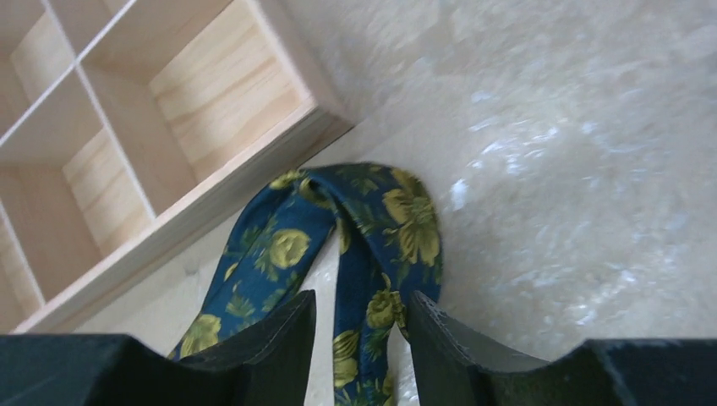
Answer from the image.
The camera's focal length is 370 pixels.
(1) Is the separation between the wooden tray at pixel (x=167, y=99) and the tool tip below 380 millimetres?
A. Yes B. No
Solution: A.
